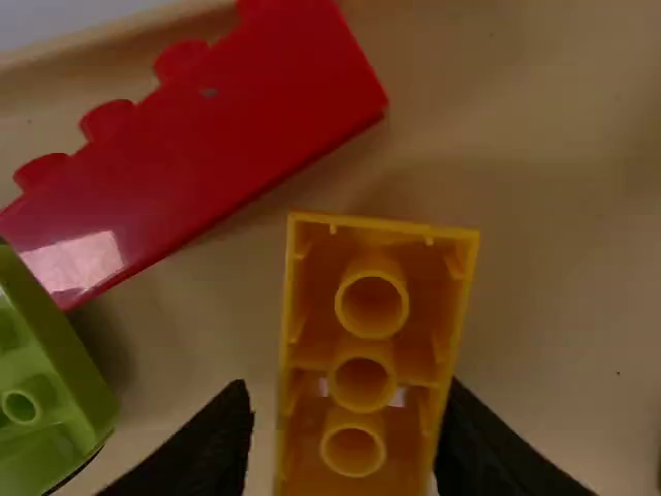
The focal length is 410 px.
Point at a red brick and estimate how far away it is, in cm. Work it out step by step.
Pixel: (239, 124)
Edge pixels: (150, 93), (228, 214)
Size in pixels = √((228 − 150)² + (214 − 93)²) = 144 px
Physical size ≈ 2.2 cm
Depth = focal length × physical size ÷ size in pixels = 410 × 2.2 ÷ 144 = 6.3 cm
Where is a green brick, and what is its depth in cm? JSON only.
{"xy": [52, 382], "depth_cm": 8.8}
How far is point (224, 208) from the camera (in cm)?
6.5
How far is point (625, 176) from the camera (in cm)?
8.4
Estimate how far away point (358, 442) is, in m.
0.09
